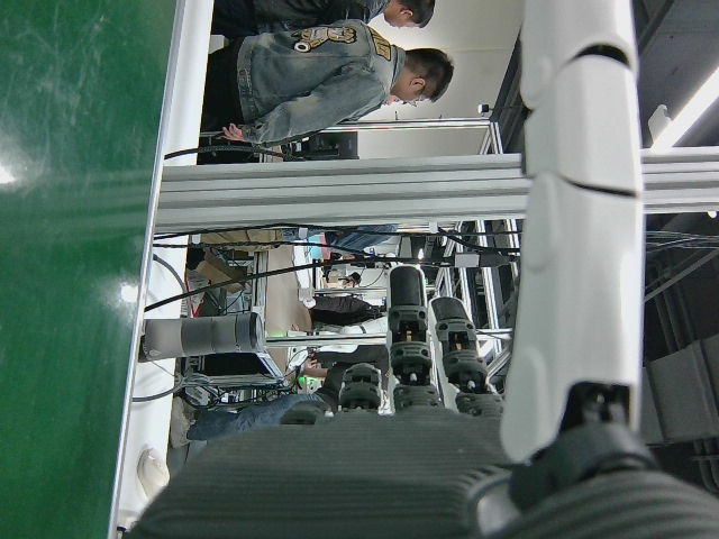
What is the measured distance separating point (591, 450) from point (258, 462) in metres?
0.052

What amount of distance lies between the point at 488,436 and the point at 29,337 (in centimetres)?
18.8

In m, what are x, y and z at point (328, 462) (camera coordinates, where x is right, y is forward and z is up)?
(-0.005, 0.087, -0.032)

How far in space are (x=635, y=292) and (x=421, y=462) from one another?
4.2 centimetres

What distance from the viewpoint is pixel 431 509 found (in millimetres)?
76

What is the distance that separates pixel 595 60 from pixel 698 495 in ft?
0.201

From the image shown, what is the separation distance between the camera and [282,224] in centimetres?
50.3

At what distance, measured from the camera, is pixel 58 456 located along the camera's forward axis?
0.226 meters

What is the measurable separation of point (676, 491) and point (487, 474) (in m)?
0.027

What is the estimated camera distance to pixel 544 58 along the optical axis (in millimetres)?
82

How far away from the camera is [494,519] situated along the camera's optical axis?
0.074 metres

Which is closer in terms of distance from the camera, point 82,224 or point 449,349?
point 449,349

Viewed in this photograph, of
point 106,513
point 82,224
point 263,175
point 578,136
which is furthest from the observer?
point 263,175

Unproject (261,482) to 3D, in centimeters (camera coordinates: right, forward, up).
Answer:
(-1.6, 8.3, -3.3)

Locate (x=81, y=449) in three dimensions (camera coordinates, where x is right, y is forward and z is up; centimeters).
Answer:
(-13.3, 24.7, -8.4)

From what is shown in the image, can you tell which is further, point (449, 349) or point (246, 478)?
point (449, 349)

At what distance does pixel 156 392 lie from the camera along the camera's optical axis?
1079mm

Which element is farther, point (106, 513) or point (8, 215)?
point (106, 513)

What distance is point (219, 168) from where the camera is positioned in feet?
1.675

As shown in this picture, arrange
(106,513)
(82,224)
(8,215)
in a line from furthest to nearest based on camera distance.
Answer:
(106,513)
(82,224)
(8,215)

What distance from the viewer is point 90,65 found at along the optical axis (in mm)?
254

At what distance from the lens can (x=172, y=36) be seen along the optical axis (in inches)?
15.45
